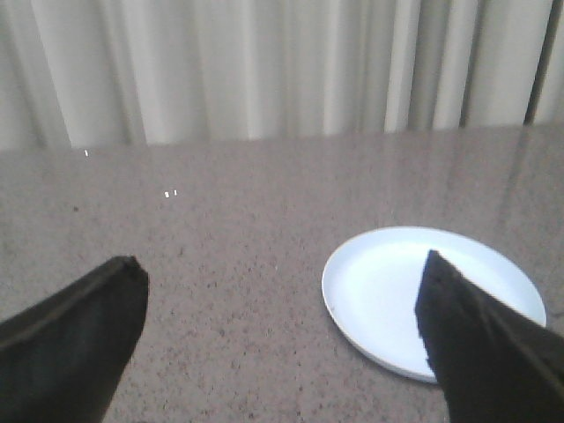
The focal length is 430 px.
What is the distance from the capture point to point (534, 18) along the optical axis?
0.675 meters

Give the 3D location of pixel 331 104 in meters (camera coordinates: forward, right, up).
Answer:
(0.724, 0.082, 0.147)

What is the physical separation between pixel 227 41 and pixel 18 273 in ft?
1.416

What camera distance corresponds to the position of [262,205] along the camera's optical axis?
0.552 metres

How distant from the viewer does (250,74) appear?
689 millimetres

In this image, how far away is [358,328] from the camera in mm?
372

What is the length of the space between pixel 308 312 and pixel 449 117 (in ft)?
1.669

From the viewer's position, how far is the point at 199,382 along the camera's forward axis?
13.16 inches

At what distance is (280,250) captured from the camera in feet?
1.545

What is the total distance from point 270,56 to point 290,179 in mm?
213

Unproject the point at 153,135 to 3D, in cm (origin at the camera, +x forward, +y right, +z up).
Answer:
(73.9, -22.0, 9.7)

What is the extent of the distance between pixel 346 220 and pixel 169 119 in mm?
370

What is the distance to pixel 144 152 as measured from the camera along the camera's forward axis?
71.3 cm

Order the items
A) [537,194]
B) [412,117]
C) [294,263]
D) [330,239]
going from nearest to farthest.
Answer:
1. [294,263]
2. [330,239]
3. [537,194]
4. [412,117]

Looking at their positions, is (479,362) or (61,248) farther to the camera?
(61,248)

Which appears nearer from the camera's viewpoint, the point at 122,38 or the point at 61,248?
the point at 61,248

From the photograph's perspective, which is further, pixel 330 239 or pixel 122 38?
pixel 122 38

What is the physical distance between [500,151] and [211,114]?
1.532 feet

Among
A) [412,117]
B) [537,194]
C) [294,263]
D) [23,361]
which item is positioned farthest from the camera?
[412,117]

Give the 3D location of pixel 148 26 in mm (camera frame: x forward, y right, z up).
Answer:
(644, -199, 244)

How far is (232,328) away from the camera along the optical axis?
1.246ft

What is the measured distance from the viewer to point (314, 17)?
666 mm

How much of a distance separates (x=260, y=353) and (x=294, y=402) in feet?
0.166
